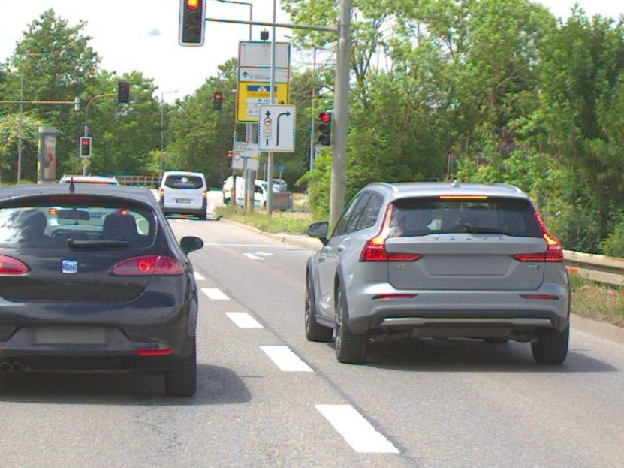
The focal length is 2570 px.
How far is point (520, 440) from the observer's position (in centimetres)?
1532

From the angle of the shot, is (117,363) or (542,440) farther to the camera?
(117,363)

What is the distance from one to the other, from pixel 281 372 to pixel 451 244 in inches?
67.0

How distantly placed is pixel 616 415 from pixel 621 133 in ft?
48.7

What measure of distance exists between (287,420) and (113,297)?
1.36 meters

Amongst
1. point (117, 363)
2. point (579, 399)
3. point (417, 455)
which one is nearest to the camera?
point (417, 455)

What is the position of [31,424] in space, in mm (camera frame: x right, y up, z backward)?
(-1714, -1160, -15690)

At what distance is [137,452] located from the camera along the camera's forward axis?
47.0 feet

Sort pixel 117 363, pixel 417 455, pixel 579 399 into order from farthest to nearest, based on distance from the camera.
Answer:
pixel 579 399
pixel 117 363
pixel 417 455

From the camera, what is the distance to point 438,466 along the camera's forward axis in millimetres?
13811

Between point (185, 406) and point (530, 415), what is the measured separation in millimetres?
2294

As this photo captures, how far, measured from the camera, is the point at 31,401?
1729 centimetres

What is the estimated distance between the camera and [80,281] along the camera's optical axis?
16.4 metres

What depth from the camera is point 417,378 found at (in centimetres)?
1966

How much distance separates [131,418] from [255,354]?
6.28 m

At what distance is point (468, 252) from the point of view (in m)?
19.8

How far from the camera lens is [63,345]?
1643 cm

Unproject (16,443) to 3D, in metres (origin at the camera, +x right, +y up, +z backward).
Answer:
(-1.68, -1.19, -14.60)

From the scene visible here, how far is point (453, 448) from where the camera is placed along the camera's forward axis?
1478 cm

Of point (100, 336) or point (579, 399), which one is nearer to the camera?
point (100, 336)

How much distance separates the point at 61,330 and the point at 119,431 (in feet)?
3.83

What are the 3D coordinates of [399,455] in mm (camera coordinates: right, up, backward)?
(487, -1220, -14313)

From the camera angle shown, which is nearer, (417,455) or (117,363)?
(417,455)
